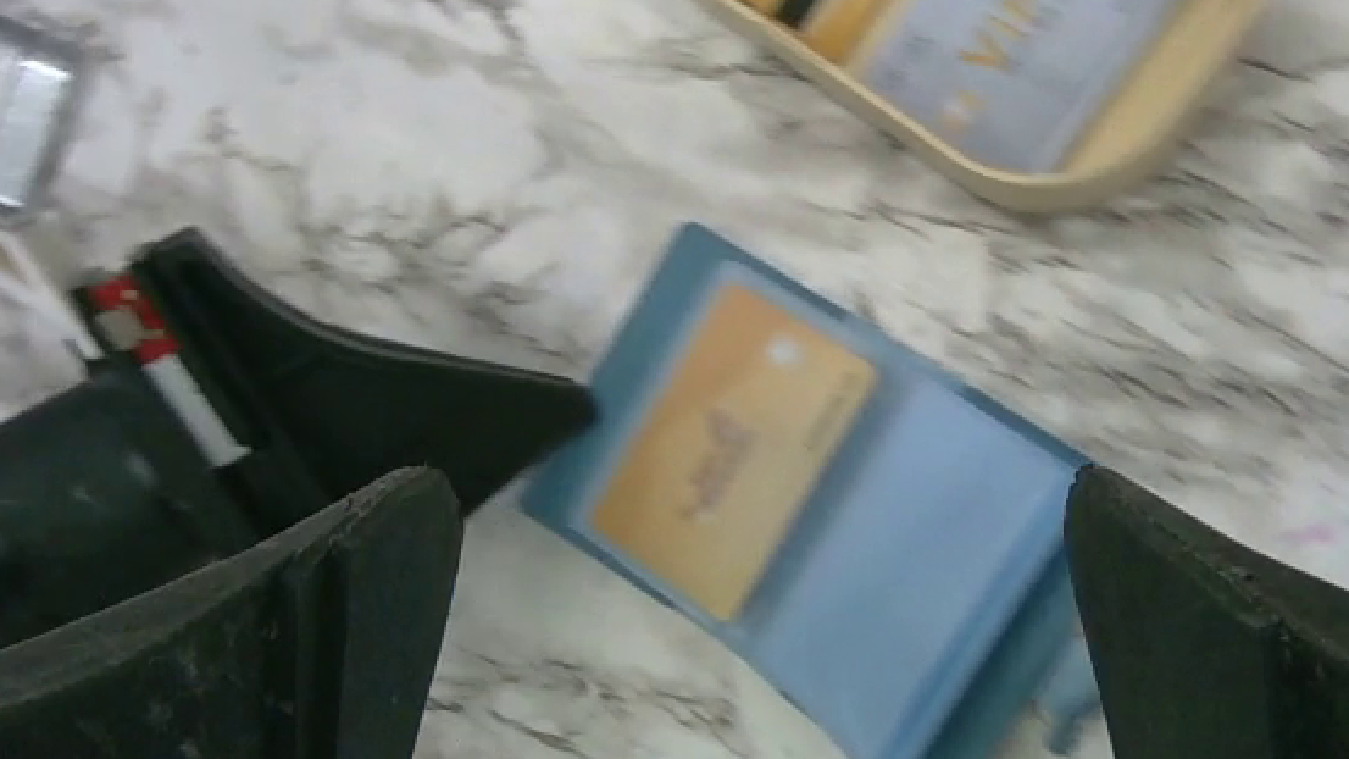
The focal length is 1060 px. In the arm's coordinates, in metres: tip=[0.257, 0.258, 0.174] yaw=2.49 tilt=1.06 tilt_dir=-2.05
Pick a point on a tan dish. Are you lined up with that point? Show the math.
Tan dish: at (1047, 184)
Spot straight below the gripper: (941, 505)
Error right in the image ~ 0.034 m
Error up in the image ~ 0.076 m
Image right, in the arm's axes = (cos(yaw), sin(yaw)) = (cos(2.49), sin(2.49)) = (-0.795, 0.606)
Image up, in the arm's axes = (-sin(yaw), cos(yaw)) = (-0.606, -0.795)
Move = error right * image right + error up * image up = 0.034 * (-0.795, 0.606) + 0.076 * (-0.606, -0.795) = (-0.073, -0.040) m
Goal = tip + move = (0.257, 0.258) + (-0.073, -0.040) = (0.184, 0.218) m
Length of the move = sqrt((-0.073)**2 + (-0.040)**2) = 0.083 m
Lined up (within 0.02 m)? 0.083 >= 0.02, so no
